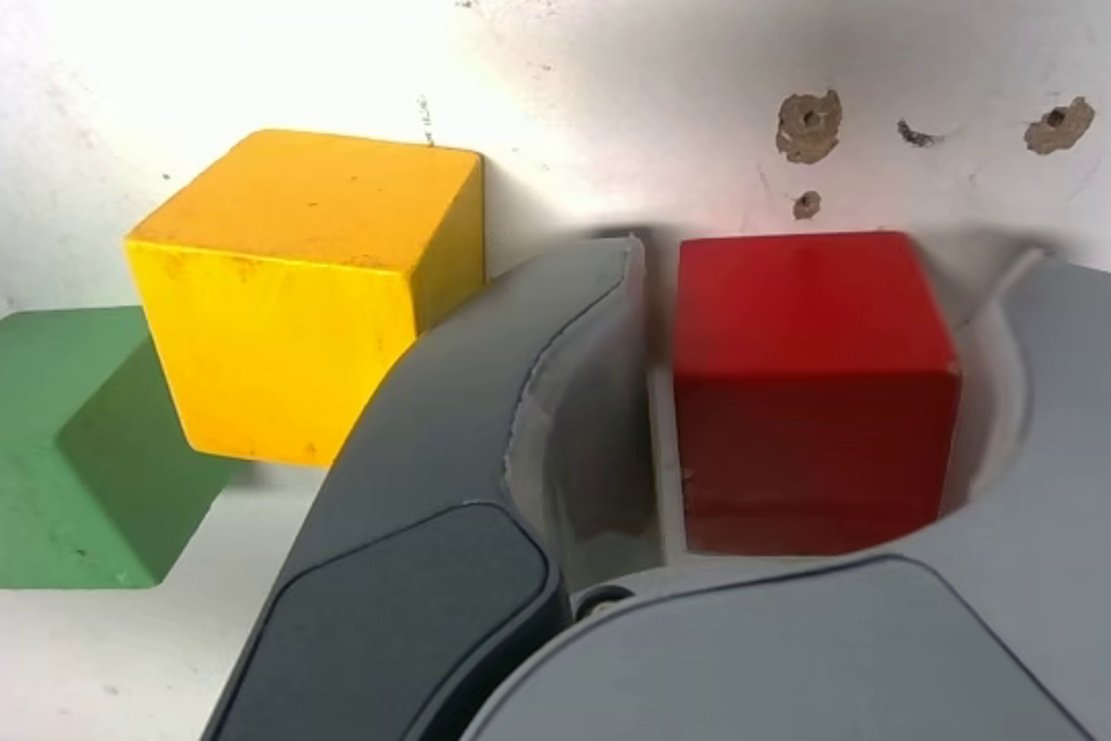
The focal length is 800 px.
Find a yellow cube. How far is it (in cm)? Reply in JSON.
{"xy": [313, 288], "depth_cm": 11.0}
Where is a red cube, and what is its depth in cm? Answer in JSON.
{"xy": [810, 393], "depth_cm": 11.0}
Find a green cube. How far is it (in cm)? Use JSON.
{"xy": [68, 442], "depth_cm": 13.5}
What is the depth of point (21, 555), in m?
0.150
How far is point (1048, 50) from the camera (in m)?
0.122
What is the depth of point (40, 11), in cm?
13.0
